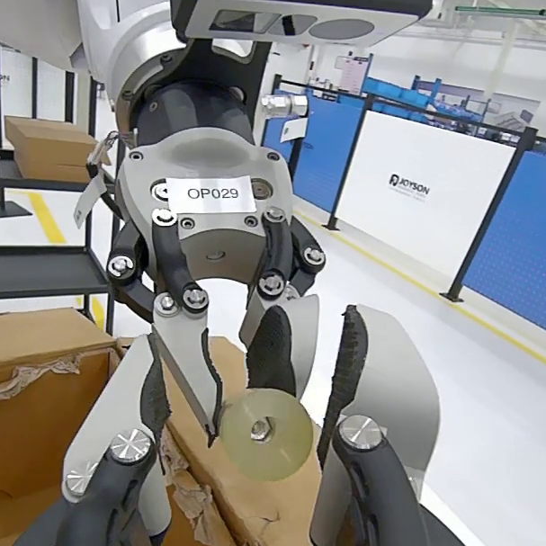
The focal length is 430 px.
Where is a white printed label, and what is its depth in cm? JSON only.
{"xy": [228, 194], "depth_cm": 18.2}
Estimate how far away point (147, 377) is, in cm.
10.5
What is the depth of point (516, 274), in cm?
261.6
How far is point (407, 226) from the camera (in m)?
3.217
